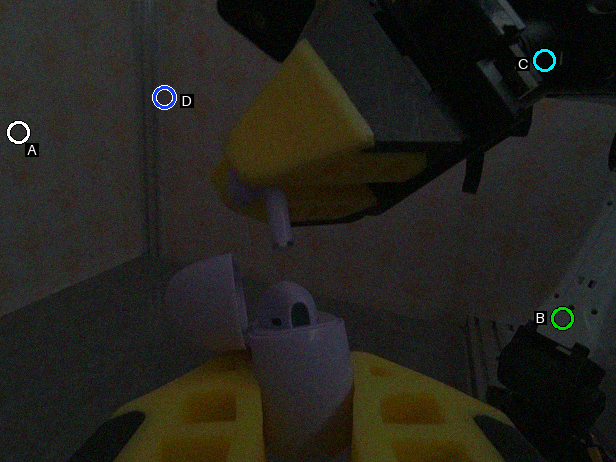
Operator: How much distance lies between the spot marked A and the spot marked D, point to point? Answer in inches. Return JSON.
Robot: {"result_in": 11.9}
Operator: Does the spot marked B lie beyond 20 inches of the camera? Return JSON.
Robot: {"result": false}
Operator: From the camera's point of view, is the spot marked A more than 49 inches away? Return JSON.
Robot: {"result": false}
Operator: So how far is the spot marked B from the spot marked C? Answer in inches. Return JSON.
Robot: {"result_in": 11.2}
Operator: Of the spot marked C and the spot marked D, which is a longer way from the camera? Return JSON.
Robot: {"result": "spot marked D"}
